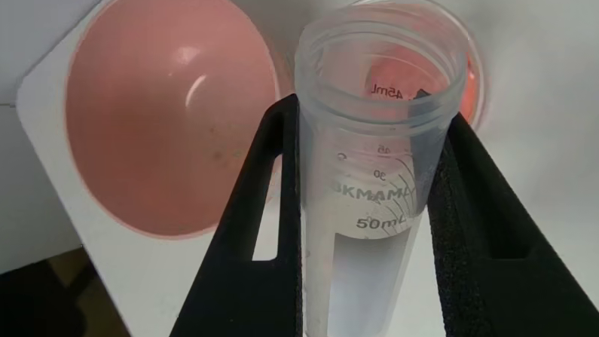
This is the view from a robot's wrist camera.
**Question:** How far is point <463, 27> from me, looking through this camera? Tell me briefly.
**Answer:** Estimated at 11 inches.

**Question:** Can you tell how far the pink bowl at <166, 108> is from the camera? Tell me briefly.
**Answer:** Depth: 14 inches.

**Question:** How far would I have to move to get from point <233, 81> to the pink bowl at <166, 108> in a straight line? Tell me briefly.
**Answer:** Roughly 2 inches.

**Question:** How far is point <463, 27> located from point <25, 18>? Tell me briefly.
**Answer:** Looks like 12 inches.

**Question:** How far does point <4, 261> sit from point <548, 210>? Tell me briefly.
**Answer:** Around 31 inches, point to point.

**Question:** is point <233, 81> nearer to camera compared to point <4, 261>
Yes or no?
**Answer:** yes

**Question:** Identify whichever of point <201, 230> and point <187, 94> lies farther from the camera. Tell me briefly.
**Answer:** It would be point <187, 94>.

**Question:** Please tell me the depth of point <25, 18> as seen from the camera. Tell me briefly.
**Answer:** Roughly 14 inches.

